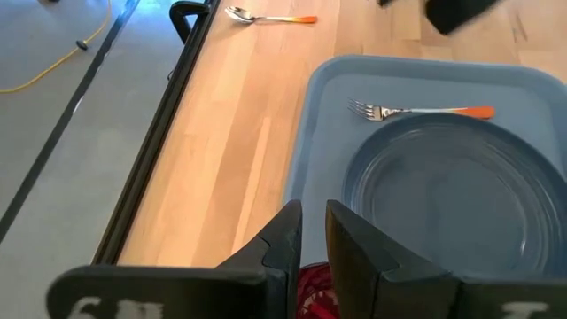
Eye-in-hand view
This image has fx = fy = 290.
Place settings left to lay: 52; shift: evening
depth check: the spoon at (x=265, y=18) vs the point at (x=305, y=297), which is farther
My answer is the spoon.
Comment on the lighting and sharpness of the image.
The scene is brightly lit and the tabletop is fairly clear.
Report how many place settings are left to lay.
52 place settings
What's farther from the viewpoint: pixel (x=258, y=179) or pixel (x=151, y=73)?
Pixel (x=151, y=73), by depth.
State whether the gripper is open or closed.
It is slightly open, with a narrow gap between the fingers.
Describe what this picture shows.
A black gripper is over a wooden table with a spoon on it and a blue-grey tray holding a fork and a dark round plate, with a grey floor to the left.
